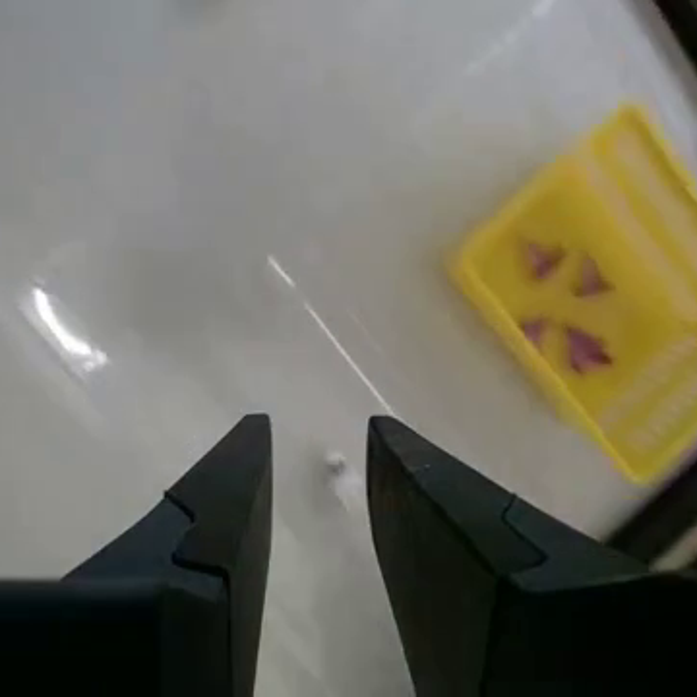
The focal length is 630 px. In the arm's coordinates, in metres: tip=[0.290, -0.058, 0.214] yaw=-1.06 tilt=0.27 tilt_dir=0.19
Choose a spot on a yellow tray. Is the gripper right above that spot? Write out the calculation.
Yellow tray: pixel (665, 417)
Going straight down, the gripper lands at: (255, 339)
Error right in the picture ≈ 0.210 m
Error up in the picture ≈ -0.040 m
Picture right, in the arm's axes = (cos(yaw), sin(yaw)) = (cos(-1.06), sin(-1.06)) = (0.489, -0.872)
Picture up, in the arm's axes = (-sin(yaw), cos(yaw)) = (0.872, 0.489)
Move = error right · picture right + error up · picture up = 0.210 · (0.489, -0.872) + (-0.040) · (0.872, 0.489) = (0.068, -0.203) m
New position = tip + move = (0.290, -0.058) + (0.068, -0.203) = (0.358, -0.261) m
Distance to move = √(0.068² + (-0.203)²) = 0.214 m
Lined up (within 0.02 m)? 0.214 ≥ 0.02, so no
